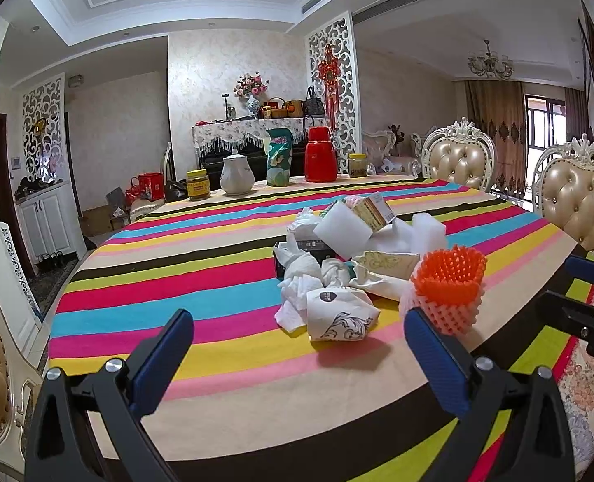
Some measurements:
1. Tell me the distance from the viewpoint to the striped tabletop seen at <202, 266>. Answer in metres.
0.4
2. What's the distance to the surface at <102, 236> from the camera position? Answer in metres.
3.1
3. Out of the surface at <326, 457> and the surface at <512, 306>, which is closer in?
surface at <326, 457>
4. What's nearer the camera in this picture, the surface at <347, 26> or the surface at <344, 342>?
surface at <344, 342>
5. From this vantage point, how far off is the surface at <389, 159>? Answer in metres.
3.4
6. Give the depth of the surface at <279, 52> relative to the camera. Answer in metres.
2.6
